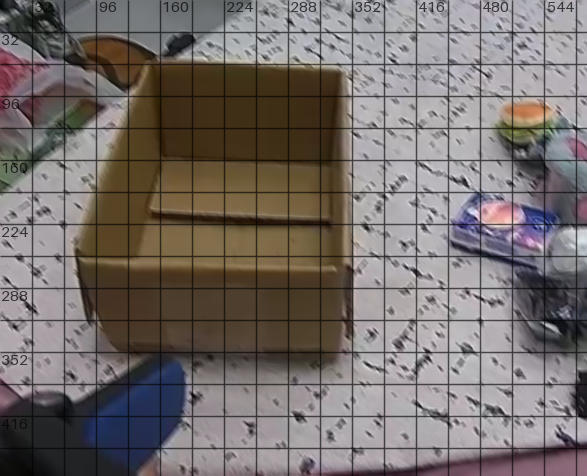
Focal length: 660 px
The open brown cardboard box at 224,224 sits 0.482 metres from the camera.
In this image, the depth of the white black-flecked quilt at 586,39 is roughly 0.681 metres.
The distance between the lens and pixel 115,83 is 1.338 metres.
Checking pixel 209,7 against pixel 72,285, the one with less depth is pixel 72,285.
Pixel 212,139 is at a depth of 0.514 metres.
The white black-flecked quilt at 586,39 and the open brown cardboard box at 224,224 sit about 0.485 metres from each other.
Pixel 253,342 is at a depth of 0.383 metres.
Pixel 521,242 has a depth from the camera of 0.438 metres.
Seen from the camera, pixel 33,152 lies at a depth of 1.161 metres.
